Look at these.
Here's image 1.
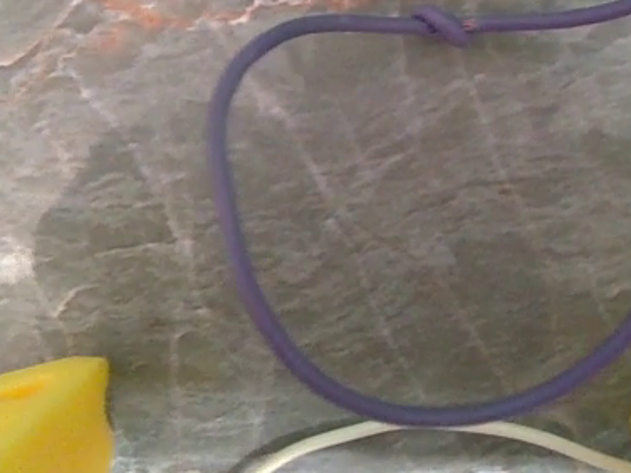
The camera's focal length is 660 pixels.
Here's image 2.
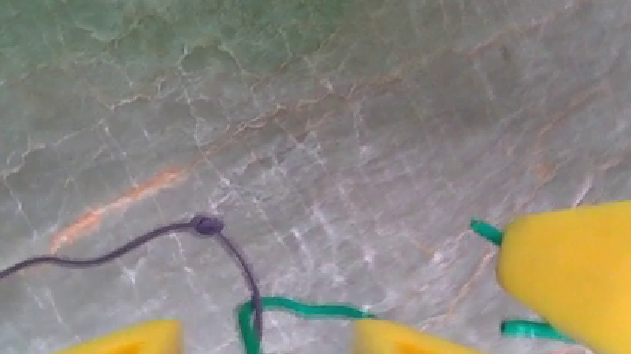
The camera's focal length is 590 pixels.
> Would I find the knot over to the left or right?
Left
